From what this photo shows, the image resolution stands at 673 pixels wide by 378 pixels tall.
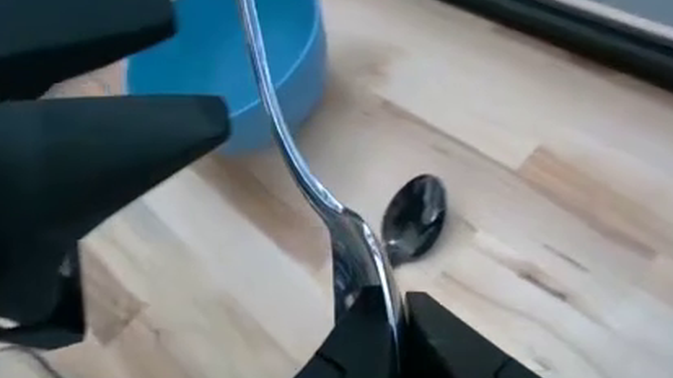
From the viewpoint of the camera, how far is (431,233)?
0.309m

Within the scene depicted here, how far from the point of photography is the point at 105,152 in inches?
5.49

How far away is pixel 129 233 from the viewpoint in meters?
0.406

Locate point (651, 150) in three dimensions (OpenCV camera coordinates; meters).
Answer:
(0.183, -0.022, 0.305)

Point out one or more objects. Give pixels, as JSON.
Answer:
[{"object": "metal spoon", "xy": [300, 171]}]

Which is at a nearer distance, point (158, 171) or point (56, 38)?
point (56, 38)

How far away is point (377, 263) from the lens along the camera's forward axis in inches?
3.94

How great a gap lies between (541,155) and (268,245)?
186mm

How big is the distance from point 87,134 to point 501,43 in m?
0.314

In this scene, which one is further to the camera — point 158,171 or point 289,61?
point 289,61

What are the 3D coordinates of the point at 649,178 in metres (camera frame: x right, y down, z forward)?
(0.178, -0.006, 0.297)

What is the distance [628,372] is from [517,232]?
9.3cm

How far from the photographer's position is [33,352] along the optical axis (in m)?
0.377

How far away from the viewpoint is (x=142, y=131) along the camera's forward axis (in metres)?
0.140

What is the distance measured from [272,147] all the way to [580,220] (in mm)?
219

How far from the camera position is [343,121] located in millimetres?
392

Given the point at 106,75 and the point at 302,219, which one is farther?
the point at 106,75

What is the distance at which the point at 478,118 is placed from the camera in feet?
1.167
